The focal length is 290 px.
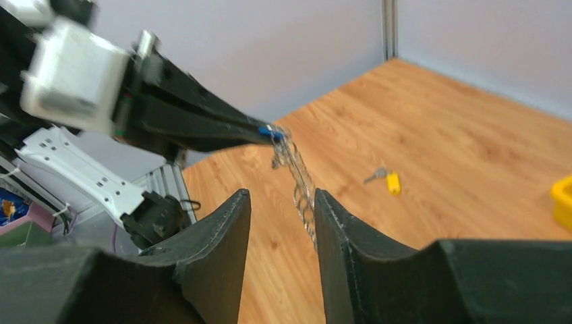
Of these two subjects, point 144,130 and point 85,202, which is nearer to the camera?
point 144,130

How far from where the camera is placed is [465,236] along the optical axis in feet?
1.452

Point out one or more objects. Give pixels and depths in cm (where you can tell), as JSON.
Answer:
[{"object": "yellow-headed key", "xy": [392, 182], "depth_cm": 54.1}, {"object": "silver chain", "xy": [301, 185]}]

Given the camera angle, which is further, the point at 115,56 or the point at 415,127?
the point at 415,127

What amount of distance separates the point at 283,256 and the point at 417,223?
0.765 ft

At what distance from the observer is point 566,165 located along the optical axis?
0.480 m

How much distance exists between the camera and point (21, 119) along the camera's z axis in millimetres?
254

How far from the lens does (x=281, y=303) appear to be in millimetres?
445

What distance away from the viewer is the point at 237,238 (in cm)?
10.6

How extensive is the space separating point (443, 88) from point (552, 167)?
0.303m

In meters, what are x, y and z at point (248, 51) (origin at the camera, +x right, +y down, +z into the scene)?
(-0.086, -0.273, 0.725)

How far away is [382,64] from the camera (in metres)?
0.869

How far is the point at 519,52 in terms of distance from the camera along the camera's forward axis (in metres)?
0.585

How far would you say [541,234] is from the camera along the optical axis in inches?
16.34

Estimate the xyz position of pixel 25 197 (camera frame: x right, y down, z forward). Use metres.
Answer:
(-0.600, 0.086, 0.666)

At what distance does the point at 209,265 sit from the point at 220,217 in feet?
0.110

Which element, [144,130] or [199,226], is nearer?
[199,226]

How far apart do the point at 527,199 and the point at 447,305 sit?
566 mm
